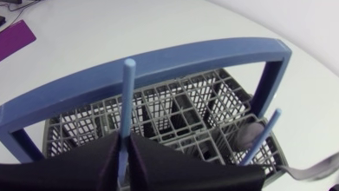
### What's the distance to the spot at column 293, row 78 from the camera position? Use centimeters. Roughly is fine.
42 cm

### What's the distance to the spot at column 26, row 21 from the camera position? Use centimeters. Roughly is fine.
58 cm

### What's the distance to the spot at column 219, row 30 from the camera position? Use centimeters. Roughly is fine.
52 cm

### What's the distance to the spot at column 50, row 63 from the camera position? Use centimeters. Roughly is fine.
41 cm

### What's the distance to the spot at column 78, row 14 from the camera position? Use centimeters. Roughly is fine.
59 cm

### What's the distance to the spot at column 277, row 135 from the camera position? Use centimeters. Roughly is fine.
32 cm

